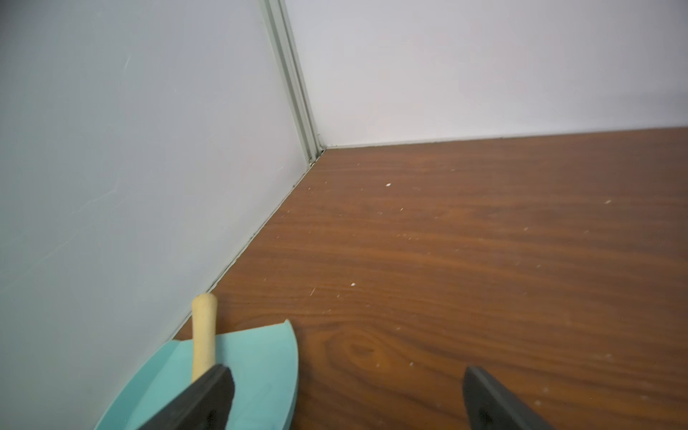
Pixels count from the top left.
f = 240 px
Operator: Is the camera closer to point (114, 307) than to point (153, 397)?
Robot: Nope.
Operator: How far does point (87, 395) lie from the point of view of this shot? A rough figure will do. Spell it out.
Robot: Twenty-two centimetres.
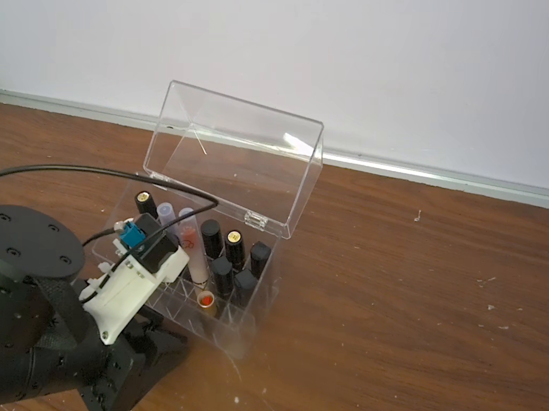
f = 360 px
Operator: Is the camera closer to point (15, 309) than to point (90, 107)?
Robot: Yep.
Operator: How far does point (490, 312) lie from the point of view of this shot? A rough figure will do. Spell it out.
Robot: Forty-two centimetres.
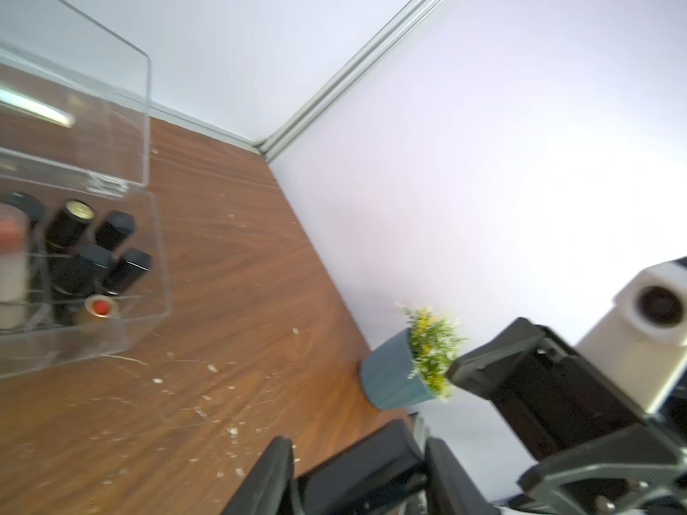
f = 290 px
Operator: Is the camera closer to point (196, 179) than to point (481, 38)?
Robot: Yep.
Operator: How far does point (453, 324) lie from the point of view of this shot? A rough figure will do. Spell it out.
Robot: Sixty-one centimetres.
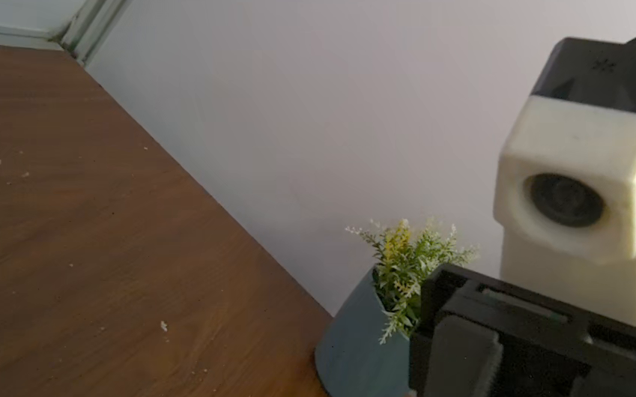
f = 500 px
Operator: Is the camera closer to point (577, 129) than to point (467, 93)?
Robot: Yep.
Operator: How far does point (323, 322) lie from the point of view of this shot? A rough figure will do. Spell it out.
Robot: Sixty-six centimetres.
